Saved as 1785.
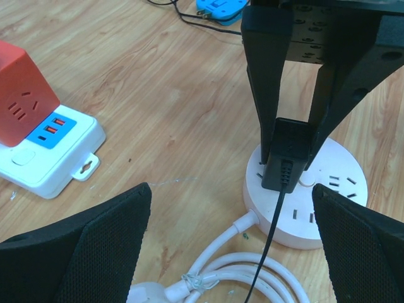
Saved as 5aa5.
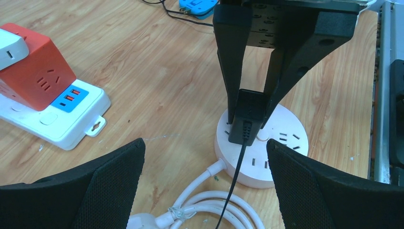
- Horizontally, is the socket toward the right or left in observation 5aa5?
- Left.
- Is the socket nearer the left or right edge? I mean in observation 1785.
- Left.
